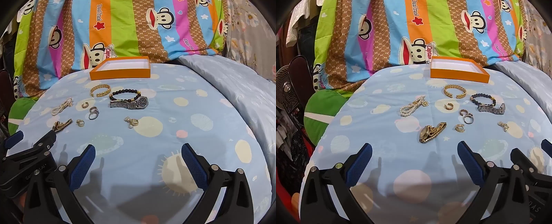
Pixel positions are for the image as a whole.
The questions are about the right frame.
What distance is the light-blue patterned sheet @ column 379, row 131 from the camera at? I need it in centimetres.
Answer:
approx. 18.5 centimetres
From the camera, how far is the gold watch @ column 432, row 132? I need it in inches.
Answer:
approx. 6.5 inches
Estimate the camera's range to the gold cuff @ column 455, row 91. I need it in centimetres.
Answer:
approx. 25.9 centimetres
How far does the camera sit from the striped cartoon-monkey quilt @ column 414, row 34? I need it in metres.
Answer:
approx. 0.465 metres
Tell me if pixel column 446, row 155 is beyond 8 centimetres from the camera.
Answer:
yes
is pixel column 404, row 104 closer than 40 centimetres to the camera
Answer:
yes
